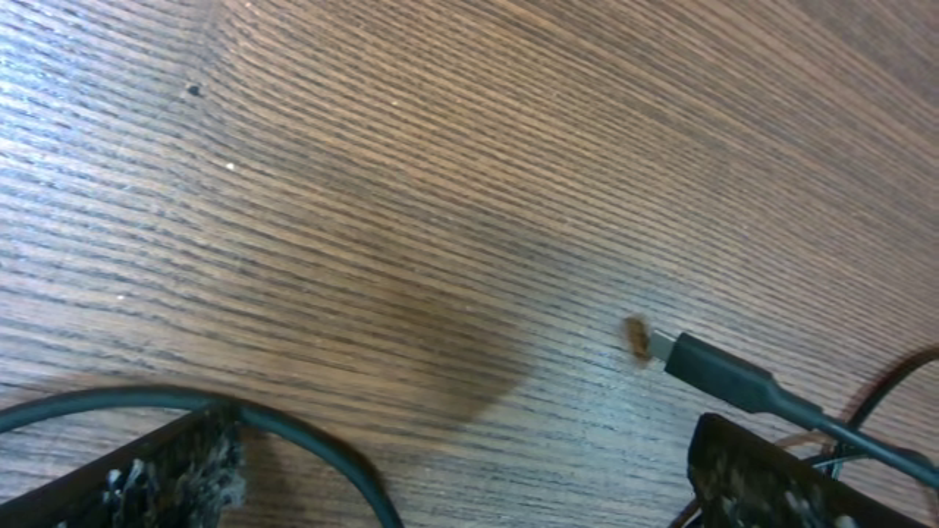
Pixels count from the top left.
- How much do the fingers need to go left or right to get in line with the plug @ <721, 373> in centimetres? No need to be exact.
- 6 cm right
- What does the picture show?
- A wooden surface with dark cables on it, one ending in a connector with a metal tip, and two dark gripper fingers at the bottom edge.
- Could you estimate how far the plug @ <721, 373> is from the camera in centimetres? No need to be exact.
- Approx. 12 cm
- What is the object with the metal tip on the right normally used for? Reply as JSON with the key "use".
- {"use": "connecting electronic devices for charging or data transfer"}
